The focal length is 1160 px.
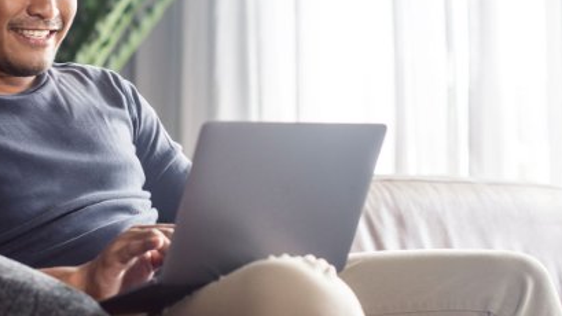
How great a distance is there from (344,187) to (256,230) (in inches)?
5.1

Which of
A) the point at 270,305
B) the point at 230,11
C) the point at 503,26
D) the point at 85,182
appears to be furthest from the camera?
the point at 230,11

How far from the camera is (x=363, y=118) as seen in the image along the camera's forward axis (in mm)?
3562

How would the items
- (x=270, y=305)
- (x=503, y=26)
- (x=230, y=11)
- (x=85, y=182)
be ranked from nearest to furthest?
(x=270, y=305), (x=85, y=182), (x=503, y=26), (x=230, y=11)

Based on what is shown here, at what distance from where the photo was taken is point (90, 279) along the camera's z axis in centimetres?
144

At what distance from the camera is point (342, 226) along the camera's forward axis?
1.41m

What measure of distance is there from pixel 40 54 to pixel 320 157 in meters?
0.60

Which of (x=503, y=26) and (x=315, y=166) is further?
(x=503, y=26)

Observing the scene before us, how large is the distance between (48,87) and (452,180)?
1.09 metres

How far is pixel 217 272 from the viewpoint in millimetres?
1327

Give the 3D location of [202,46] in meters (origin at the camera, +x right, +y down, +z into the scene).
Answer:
(-0.27, -0.39, 4.06)

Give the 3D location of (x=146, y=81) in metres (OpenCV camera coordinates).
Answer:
(-0.50, -0.28, 4.26)

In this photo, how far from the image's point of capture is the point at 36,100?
173cm

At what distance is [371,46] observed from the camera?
11.6 feet

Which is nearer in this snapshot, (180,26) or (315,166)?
(315,166)

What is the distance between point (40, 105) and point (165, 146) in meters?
0.30

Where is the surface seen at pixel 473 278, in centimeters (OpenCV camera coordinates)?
(23, 14, 141)

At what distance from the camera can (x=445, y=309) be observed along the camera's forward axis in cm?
141

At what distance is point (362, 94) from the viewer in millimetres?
3571

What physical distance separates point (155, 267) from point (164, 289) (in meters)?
0.18

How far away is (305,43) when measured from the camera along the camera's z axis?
3.68 m

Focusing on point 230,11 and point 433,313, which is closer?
point 433,313

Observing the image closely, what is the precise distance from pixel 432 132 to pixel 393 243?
106 cm
